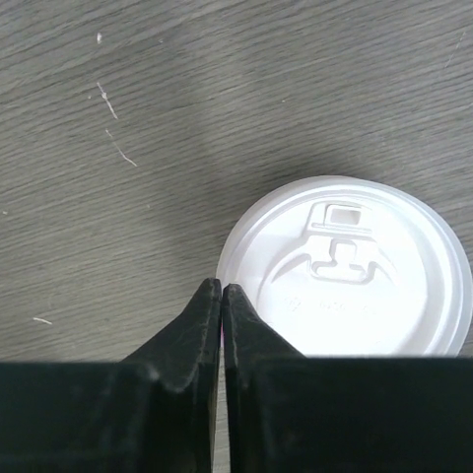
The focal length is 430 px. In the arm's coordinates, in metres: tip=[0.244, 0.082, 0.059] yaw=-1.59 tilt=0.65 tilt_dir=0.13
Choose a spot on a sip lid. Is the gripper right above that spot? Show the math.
Sip lid: pixel (343, 256)
Where the gripper would land: (234, 256)
Gap right in the picture ≈ 0.043 m
Gap up in the picture ≈ 0.012 m
Picture right, in the arm's axes = (cos(yaw), sin(yaw)) = (cos(-1.59), sin(-1.59)) = (-0.019, -1.000)
Picture up, in the arm's axes = (-sin(yaw), cos(yaw)) = (1.000, -0.019)
Move = gap right * picture right + gap up * picture up = 0.043 * (-0.019, -1.000) + 0.012 * (1.000, -0.019) = (0.011, -0.043) m
Goal = tip + move = (0.244, 0.082) + (0.011, -0.043) = (0.255, 0.039) m
Distance to move = sqrt(0.011^2 + (-0.043)^2) = 0.044 m
Lined up (within 0.02 m)? 0.044 >= 0.02, so no
